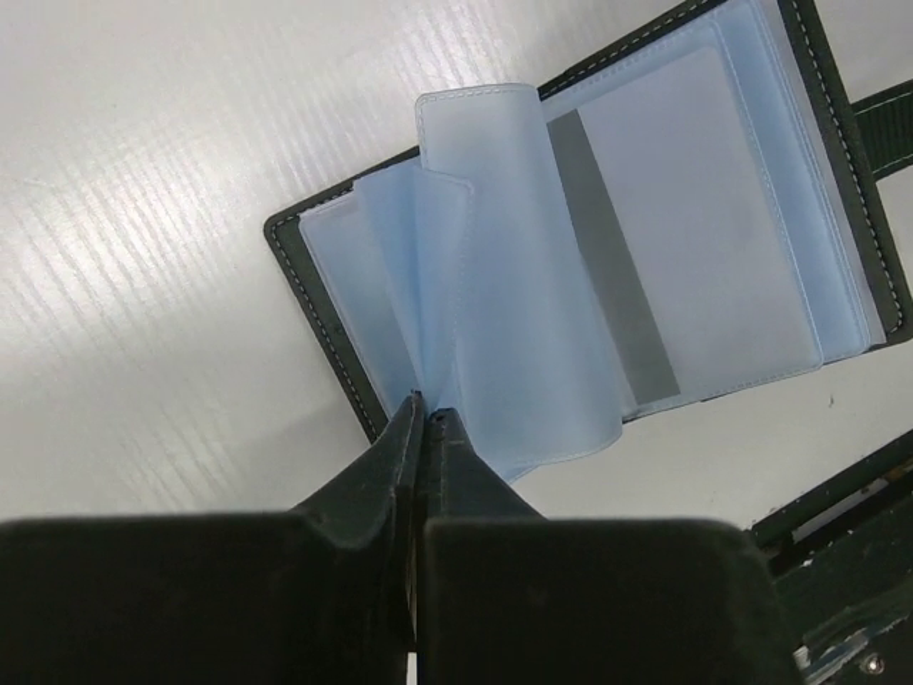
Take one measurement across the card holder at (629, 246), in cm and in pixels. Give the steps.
Real size ≈ 15.6 cm
Edge pixels: (322, 341), (860, 146)
Apparent size = √((860 - 322)² + (341 - 146)²) = 572 px
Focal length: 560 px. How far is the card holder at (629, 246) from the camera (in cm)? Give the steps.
Distance = focal length · real size / apparent size = 560 · 15.6 / 572 = 15.3 cm
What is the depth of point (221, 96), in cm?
15.8
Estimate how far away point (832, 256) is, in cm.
14.2
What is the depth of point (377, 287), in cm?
16.9
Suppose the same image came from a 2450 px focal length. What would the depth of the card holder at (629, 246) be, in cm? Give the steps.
Distance = focal length · real size / apparent size = 2450 · 15.6 / 572 = 66.8 cm
